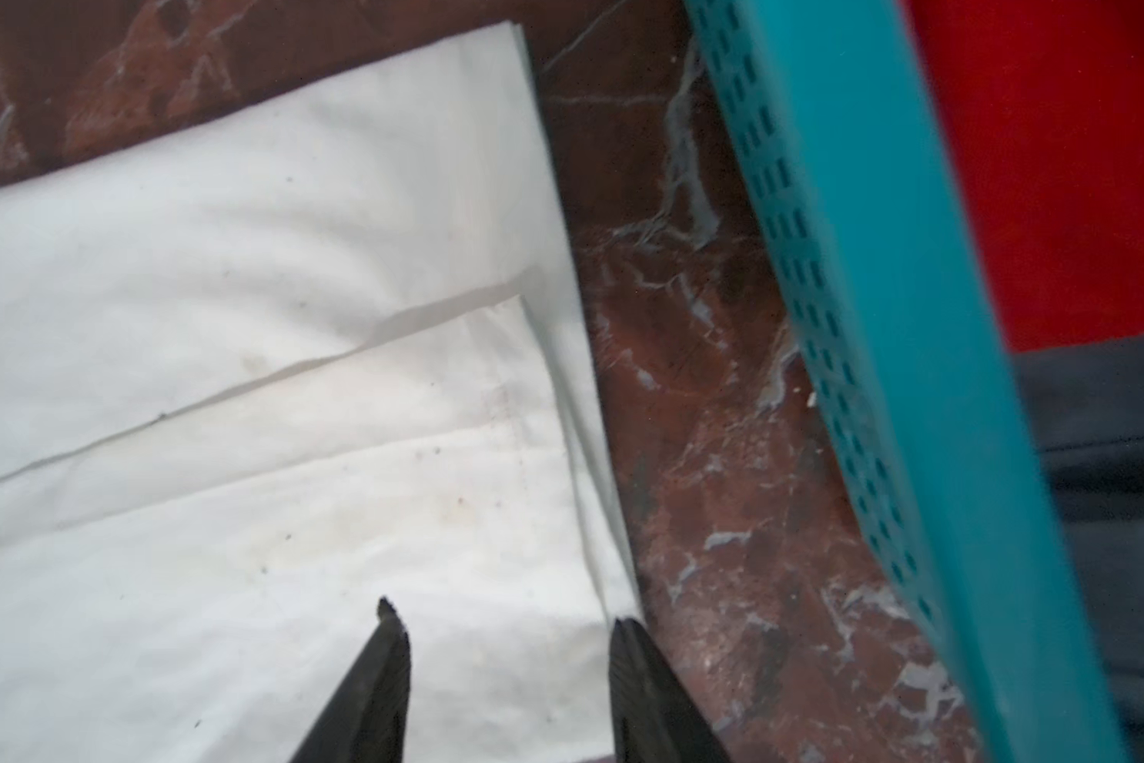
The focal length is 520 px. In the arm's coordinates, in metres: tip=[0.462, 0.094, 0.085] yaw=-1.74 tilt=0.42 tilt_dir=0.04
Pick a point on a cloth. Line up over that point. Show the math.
Cloth: at (6, 336)
Where the gripper would land: (518, 499)
Offset right in the image: about -0.170 m
Offset up in the image: about 0.049 m
Image right, in the arm's axes = (cos(yaw), sin(yaw)) = (cos(-1.74), sin(-1.74)) = (-0.168, -0.986)
Image up, in the arm's axes = (-sin(yaw), cos(yaw)) = (0.986, -0.168)
Move = offset right * image right + offset up * image up = -0.170 * (-0.168, -0.986) + 0.049 * (0.986, -0.168) = (0.077, 0.159) m
Goal = tip + move = (0.462, 0.094) + (0.077, 0.159) = (0.539, 0.253) m
Distance to move = sqrt(0.077^2 + 0.159^2) = 0.177 m
Lined up before the move (within 0.02 m)? 0.177 >= 0.02, so no
